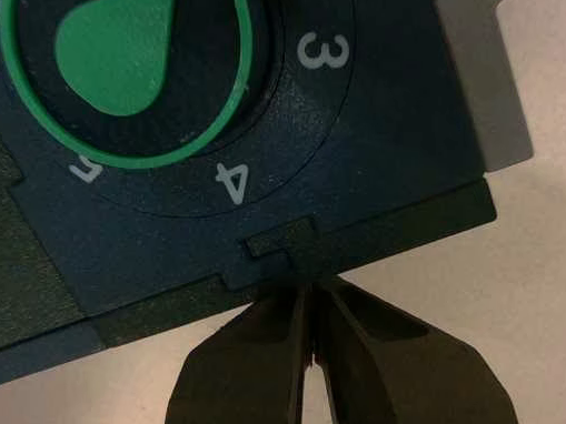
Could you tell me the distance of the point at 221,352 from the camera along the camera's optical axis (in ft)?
0.276

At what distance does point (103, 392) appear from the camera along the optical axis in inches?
9.45

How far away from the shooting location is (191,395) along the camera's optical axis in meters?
0.072

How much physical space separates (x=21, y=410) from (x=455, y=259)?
234mm

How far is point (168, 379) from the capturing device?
23.2 centimetres

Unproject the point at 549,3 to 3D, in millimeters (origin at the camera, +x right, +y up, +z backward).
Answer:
(92, 72, -162)

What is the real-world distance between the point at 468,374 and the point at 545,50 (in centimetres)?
14.0

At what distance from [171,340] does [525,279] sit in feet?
0.524

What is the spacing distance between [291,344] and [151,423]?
0.625ft

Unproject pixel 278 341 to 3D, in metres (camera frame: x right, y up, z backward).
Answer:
(-0.001, -0.024, -0.089)

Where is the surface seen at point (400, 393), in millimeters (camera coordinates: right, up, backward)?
(18, -28, -72)

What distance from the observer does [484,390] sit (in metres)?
0.072

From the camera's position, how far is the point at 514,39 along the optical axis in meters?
0.167

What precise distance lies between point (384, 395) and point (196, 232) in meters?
0.063

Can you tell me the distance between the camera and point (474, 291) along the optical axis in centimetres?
20.2

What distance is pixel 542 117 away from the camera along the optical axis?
0.175m

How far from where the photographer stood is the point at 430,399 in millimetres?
71

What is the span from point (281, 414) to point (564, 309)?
0.178 m
